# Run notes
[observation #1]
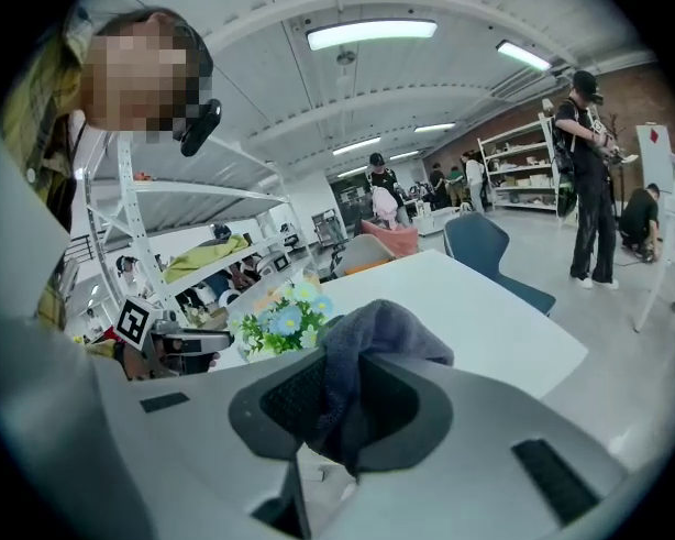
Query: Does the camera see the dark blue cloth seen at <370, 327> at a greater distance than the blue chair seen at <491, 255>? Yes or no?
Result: no
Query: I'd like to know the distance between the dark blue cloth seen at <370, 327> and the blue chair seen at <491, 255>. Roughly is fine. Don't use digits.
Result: one hundred one centimetres
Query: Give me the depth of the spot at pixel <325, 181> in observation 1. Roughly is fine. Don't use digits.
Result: five hundred forty-three centimetres
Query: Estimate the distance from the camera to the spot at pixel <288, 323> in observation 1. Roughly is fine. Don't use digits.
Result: twenty-three centimetres
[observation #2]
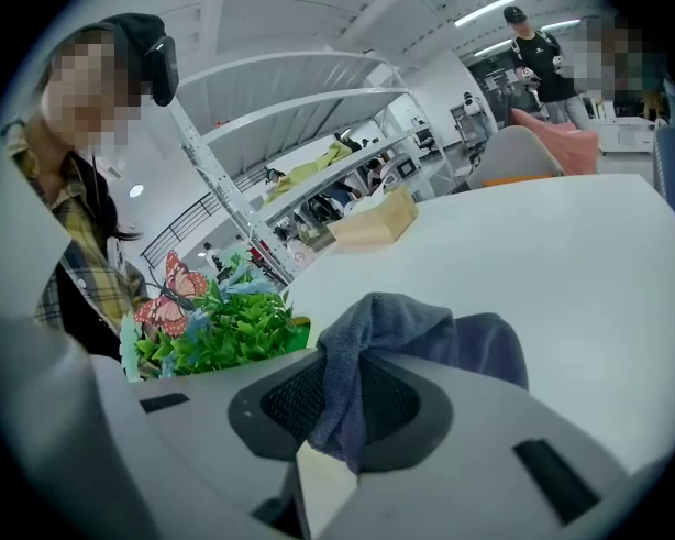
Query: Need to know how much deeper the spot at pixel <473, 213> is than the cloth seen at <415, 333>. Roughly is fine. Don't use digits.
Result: fourteen centimetres
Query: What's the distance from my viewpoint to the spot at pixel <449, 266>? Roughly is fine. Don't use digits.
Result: twenty centimetres
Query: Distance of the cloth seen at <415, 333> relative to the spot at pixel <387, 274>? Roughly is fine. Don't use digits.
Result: eighteen centimetres
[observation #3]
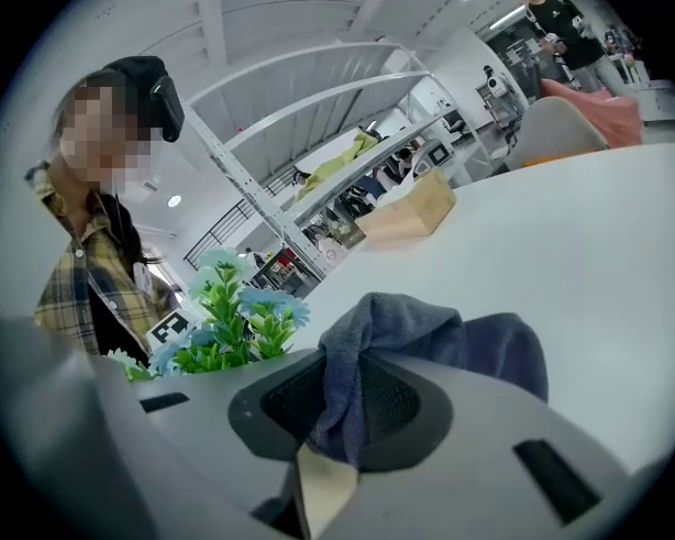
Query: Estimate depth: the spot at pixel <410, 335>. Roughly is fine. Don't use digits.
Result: ten centimetres
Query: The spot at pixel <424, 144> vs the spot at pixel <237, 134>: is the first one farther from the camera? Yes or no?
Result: yes
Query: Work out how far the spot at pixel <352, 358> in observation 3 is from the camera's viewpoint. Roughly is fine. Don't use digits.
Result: nine centimetres
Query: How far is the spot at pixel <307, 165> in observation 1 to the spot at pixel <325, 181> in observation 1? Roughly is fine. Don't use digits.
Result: ninety-three centimetres
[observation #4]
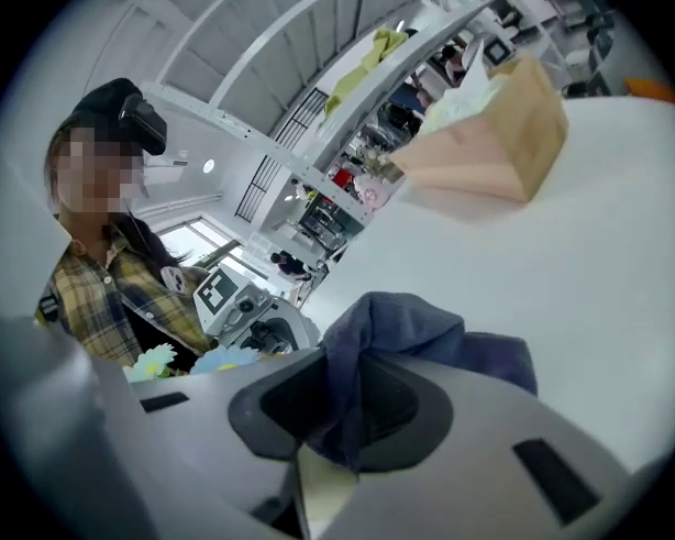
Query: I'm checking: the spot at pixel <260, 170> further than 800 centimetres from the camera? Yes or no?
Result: no
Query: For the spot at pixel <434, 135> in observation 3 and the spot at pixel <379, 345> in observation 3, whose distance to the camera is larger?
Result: the spot at pixel <434, 135> in observation 3
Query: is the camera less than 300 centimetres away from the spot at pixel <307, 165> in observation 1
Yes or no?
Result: no
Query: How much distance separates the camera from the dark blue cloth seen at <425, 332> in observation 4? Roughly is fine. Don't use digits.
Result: nine centimetres
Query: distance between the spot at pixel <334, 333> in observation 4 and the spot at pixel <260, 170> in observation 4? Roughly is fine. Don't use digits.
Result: seven hundred thirty-five centimetres
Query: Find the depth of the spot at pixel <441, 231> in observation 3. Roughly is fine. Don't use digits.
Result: twenty-five centimetres
